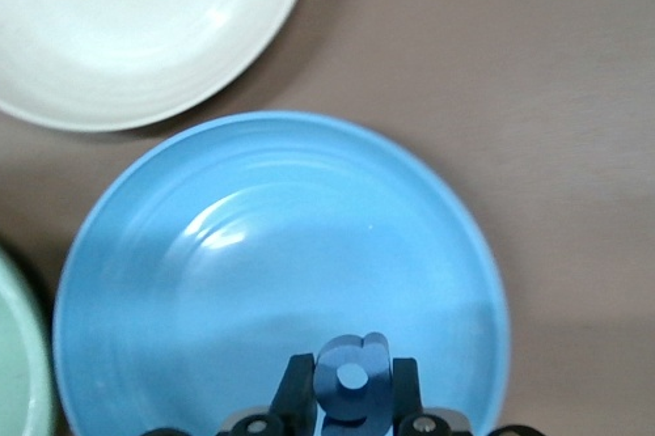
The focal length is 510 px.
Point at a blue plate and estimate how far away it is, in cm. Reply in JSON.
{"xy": [266, 235], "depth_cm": 24.4}
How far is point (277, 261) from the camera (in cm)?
24.4
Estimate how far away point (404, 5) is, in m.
0.244
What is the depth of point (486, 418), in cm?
21.7
